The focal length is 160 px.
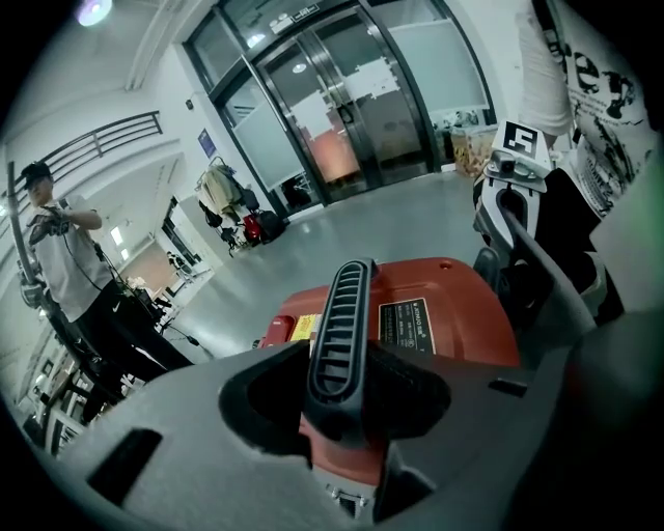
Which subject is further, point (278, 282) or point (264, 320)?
point (278, 282)

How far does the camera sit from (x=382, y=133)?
1.57m

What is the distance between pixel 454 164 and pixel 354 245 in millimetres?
1818

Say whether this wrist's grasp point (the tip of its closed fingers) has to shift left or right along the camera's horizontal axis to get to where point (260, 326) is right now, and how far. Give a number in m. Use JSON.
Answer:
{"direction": "left", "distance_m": 0.459}

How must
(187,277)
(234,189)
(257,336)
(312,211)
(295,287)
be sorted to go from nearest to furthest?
(257,336) < (295,287) < (234,189) < (312,211) < (187,277)

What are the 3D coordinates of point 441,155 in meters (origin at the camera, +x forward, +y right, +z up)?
(1.486, 1.380, 1.374)

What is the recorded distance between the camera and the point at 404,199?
1429 mm

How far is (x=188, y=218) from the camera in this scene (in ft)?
8.22

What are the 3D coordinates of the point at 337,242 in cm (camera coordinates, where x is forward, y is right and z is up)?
(134.1, 5.2, 18.9)

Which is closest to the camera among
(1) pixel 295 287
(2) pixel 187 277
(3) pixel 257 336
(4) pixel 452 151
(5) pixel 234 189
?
(3) pixel 257 336

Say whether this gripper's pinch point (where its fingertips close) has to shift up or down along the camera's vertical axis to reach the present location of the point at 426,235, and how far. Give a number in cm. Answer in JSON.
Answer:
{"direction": "up", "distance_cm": 22.9}

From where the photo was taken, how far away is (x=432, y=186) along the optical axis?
4.605 ft

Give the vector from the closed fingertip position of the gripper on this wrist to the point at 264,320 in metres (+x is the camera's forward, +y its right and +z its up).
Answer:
(0.827, -0.448, -0.319)

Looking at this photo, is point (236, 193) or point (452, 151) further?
point (236, 193)

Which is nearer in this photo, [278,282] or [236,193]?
[278,282]

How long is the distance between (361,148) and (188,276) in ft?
24.38

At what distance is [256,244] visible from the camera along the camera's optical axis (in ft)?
8.72

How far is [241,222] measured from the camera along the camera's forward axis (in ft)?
8.55

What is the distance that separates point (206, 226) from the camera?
2.83 meters

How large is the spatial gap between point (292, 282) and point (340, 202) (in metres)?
1.63

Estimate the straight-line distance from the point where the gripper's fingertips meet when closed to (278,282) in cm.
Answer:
122.2

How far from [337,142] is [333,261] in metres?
1.76

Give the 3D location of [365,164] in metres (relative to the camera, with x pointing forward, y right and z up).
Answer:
(1.901, 0.465, 1.365)

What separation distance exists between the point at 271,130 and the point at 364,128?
139.5cm

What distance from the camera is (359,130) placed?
63.67 inches

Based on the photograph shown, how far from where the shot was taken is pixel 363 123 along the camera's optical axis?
1549mm

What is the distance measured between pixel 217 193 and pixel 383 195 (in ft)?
7.62
